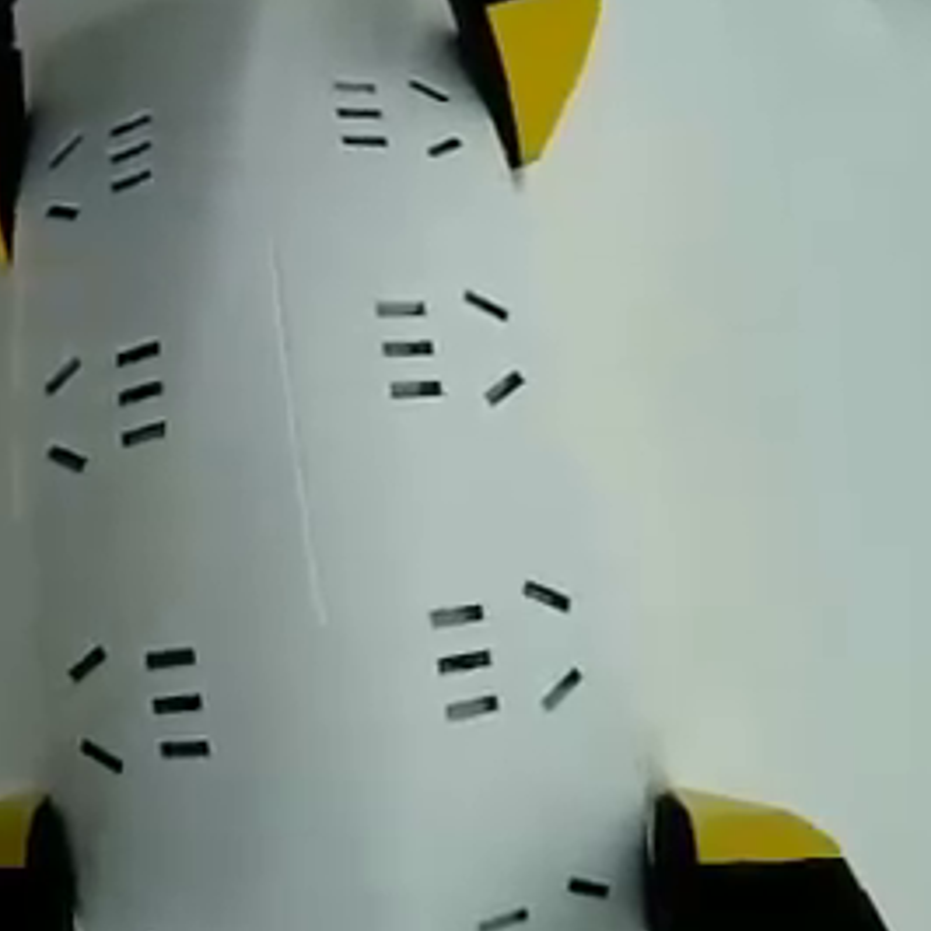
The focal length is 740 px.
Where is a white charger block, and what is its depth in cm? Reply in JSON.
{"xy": [344, 775], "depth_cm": 9.3}
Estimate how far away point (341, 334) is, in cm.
10.6
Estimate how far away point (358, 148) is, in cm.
11.5
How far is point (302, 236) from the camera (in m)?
0.11
